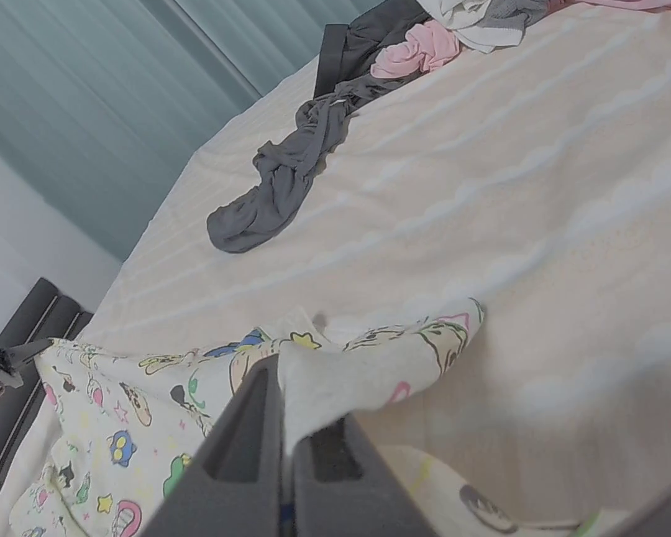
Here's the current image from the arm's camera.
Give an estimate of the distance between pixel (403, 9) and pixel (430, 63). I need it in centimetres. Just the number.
11.0
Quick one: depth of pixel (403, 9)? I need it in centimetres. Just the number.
38.2
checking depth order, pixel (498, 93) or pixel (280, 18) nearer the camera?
pixel (498, 93)
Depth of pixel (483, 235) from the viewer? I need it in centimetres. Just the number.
20.7
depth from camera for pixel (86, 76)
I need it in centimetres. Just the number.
111.3
